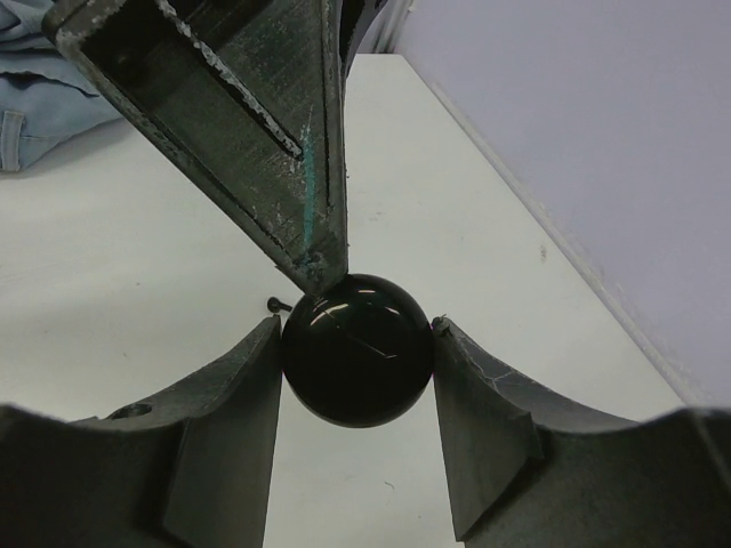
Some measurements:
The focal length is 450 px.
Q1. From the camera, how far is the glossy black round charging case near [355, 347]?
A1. Around 13.4 cm

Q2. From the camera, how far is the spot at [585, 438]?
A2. Around 4.8 cm

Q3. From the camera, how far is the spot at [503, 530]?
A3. Around 7.8 cm

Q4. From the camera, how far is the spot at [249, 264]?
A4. Around 45.1 cm

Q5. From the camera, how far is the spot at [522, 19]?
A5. Around 59.7 cm

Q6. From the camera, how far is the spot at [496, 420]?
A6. Around 7.9 cm

